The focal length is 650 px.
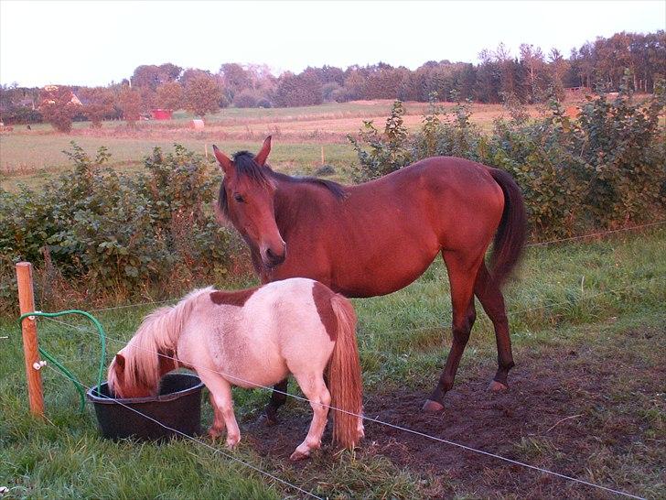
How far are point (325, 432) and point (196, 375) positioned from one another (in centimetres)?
103

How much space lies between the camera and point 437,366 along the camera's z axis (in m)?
5.71

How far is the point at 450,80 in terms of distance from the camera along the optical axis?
16.1 meters

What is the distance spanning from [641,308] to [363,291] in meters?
3.80

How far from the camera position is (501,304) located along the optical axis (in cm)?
536

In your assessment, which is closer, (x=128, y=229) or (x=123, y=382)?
(x=123, y=382)

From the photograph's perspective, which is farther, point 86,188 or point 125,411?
point 86,188

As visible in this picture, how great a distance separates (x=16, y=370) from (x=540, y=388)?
447 cm

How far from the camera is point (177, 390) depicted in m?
4.70

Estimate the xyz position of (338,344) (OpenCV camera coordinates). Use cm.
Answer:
(3, 57, 393)

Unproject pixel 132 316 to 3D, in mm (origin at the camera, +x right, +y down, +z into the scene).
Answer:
(-2239, 739, 7215)

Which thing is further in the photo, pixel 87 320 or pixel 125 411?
pixel 87 320

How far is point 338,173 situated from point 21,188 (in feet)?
43.9

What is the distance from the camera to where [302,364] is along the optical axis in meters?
3.85

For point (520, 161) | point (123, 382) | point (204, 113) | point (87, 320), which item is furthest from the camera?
point (204, 113)

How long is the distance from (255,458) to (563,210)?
7.61 metres

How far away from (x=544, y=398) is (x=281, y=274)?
7.07 ft

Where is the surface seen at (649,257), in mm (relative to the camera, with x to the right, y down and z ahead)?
(4220, 104, 8641)

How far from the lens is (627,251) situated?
895 centimetres

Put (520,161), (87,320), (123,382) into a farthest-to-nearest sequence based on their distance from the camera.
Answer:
1. (520,161)
2. (87,320)
3. (123,382)

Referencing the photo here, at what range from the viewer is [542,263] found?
877cm

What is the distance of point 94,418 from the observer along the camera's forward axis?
4633 mm

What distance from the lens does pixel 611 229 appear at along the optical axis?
10172 mm
